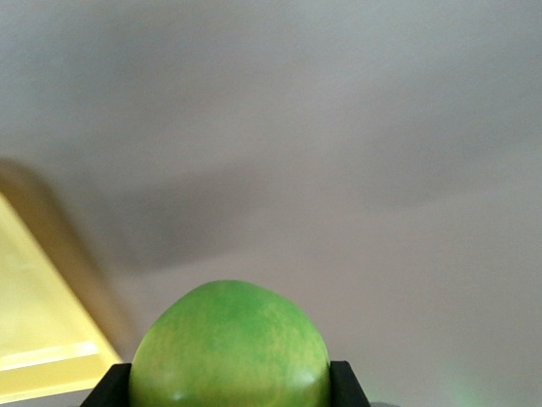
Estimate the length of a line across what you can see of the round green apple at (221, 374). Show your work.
True span ~ 7.4 cm
Endpoints: (131, 374), (329, 374)
Span in pixels = 329 - 131 = 198 px
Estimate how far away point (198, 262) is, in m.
0.356
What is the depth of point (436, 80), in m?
0.263
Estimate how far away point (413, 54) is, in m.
0.253
